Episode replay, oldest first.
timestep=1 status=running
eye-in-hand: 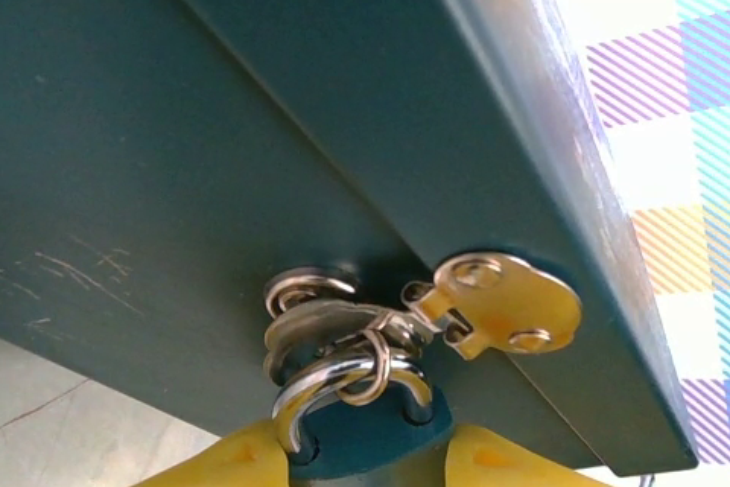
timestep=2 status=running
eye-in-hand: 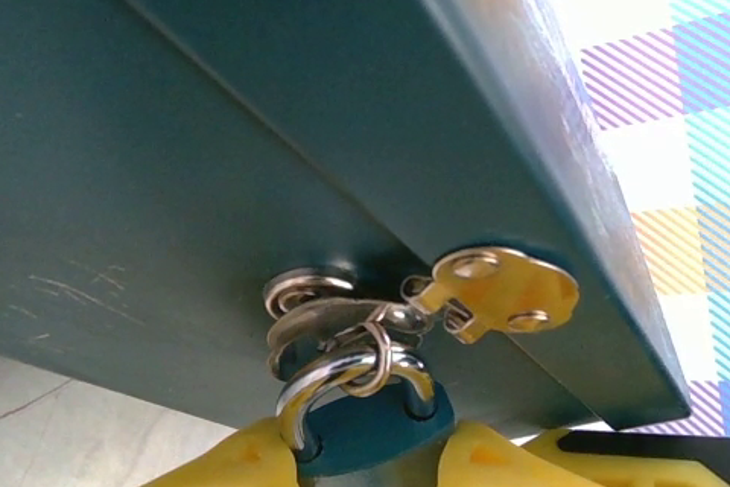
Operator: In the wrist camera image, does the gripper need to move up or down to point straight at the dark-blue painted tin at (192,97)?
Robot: Up
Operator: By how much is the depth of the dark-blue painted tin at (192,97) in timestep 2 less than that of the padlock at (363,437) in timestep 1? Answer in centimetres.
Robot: 2.7 cm
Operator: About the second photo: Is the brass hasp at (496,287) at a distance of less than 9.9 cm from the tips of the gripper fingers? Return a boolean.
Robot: True
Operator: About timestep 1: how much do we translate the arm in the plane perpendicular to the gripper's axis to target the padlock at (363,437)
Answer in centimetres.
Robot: 0.1 cm left; 1.2 cm up
